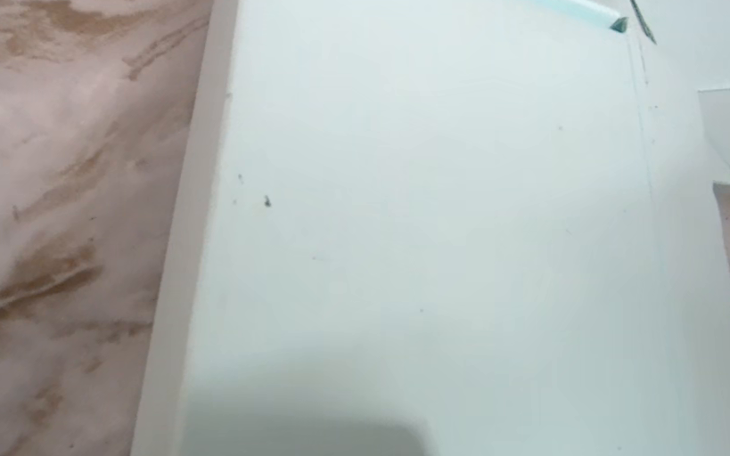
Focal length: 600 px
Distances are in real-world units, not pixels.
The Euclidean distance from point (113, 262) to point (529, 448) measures 9.2 centimeters.
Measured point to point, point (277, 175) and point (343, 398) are 3.7 centimeters apart.
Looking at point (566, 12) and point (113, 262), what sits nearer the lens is point (113, 262).
